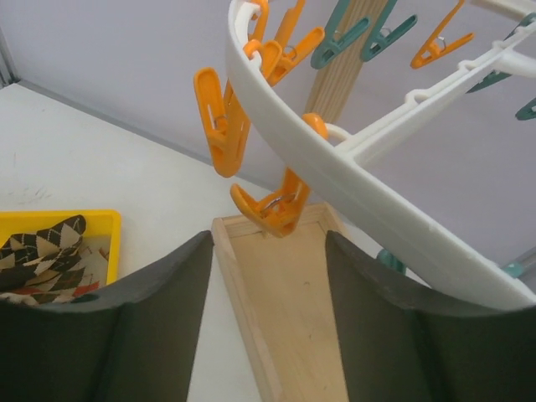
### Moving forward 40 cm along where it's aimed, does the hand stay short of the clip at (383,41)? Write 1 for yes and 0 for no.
0

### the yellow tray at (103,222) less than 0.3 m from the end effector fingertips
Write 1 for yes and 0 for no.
0

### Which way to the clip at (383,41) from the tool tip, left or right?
right

